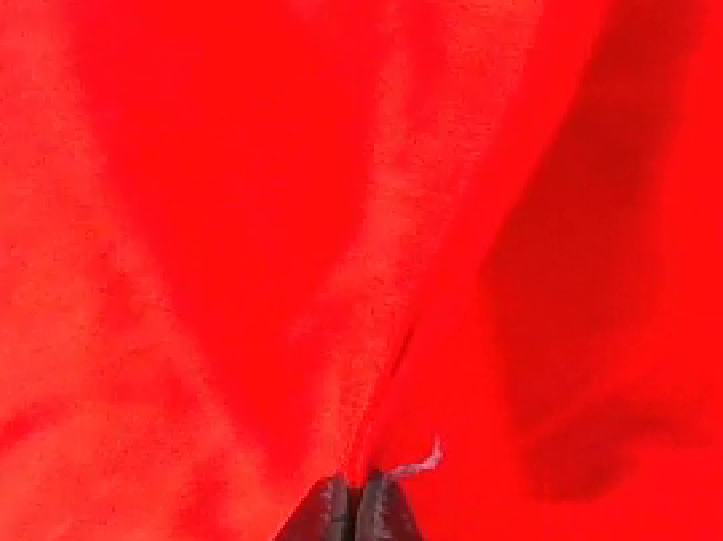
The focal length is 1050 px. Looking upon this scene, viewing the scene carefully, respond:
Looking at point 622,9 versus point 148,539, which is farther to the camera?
point 148,539

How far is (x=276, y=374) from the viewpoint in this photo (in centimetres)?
20.5

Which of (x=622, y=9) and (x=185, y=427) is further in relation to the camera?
(x=185, y=427)

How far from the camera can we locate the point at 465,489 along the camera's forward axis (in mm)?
199

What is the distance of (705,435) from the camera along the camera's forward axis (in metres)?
0.185

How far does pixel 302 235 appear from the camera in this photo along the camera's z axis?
200 mm

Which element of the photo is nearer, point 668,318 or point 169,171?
point 668,318

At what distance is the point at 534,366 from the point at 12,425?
0.118 m

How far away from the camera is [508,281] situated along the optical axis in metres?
0.190

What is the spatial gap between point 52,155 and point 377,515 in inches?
4.84

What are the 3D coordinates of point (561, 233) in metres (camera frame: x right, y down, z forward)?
(0.036, -0.006, 0.187)

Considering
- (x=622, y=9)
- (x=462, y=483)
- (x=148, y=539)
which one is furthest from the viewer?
(x=148, y=539)

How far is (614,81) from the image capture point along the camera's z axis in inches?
7.08

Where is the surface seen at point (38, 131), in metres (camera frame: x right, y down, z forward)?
(-0.064, -0.027, 0.215)

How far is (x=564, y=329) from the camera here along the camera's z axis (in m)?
0.189

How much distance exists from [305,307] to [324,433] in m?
0.025

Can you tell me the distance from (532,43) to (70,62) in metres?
0.088

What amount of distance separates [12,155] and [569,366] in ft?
0.394

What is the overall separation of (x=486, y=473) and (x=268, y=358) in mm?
48

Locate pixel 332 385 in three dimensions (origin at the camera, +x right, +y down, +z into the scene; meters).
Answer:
(-0.006, 0.022, 0.202)

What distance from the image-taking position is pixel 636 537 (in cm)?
19.2

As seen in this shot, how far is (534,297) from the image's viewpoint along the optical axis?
0.190 m

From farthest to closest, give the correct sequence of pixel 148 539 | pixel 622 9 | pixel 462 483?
pixel 148 539, pixel 462 483, pixel 622 9
